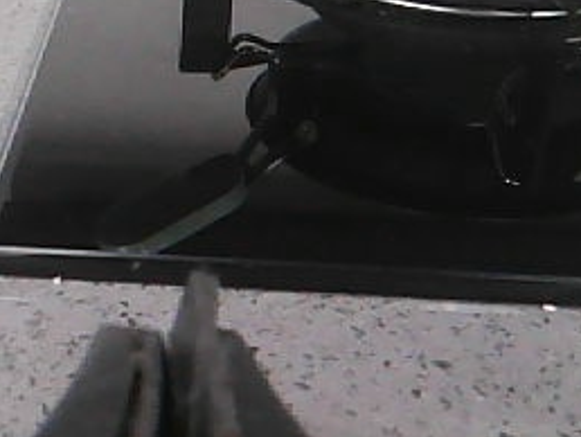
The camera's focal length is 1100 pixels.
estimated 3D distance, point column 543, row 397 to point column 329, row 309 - 1.8 inches
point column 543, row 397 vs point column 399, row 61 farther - point column 399, row 61
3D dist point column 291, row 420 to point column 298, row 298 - 5.4 inches
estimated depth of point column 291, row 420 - 4.1 inches
